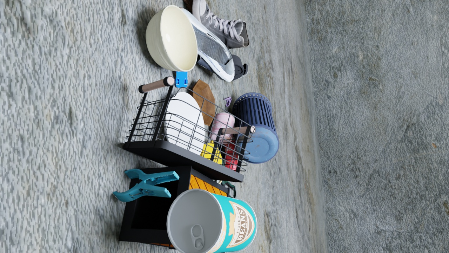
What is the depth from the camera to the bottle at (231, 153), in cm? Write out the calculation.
Opposite edges: (232, 140), (231, 169)
Real size parallel to the image plane ≈ 9.4 cm
Apparent size = √((232 − 231)² + (169 − 140)²) = 29 px
Focal length ≈ 320 px
Depth = focal length × real size / apparent size = 320 × 9.4 / 29 = 103.7 cm
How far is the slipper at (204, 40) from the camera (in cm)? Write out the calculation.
Opposite edges: (181, 8), (230, 81)
Real size parallel to the image plane ≈ 25.2 cm
Apparent size = √((230 − 181)² + (81 − 8)²) = 88 px
Depth = focal length × real size / apparent size = 320 × 25.2 / 88 = 91.6 cm
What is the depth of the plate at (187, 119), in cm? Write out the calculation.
Opposite edges: (185, 92), (185, 149)
Real size parallel to the image plane ≈ 14.2 cm
Apparent size = 149 − 92 = 57 px
Depth = focal length × real size / apparent size = 320 × 14.2 / 57 = 79.7 cm
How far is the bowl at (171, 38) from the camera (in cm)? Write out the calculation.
Opposite edges: (172, 5), (172, 70)
Real size parallel to the image plane ≈ 15.4 cm
Apparent size = 70 − 5 = 65 px
Depth = focal length × real size / apparent size = 320 × 15.4 / 65 = 75.8 cm
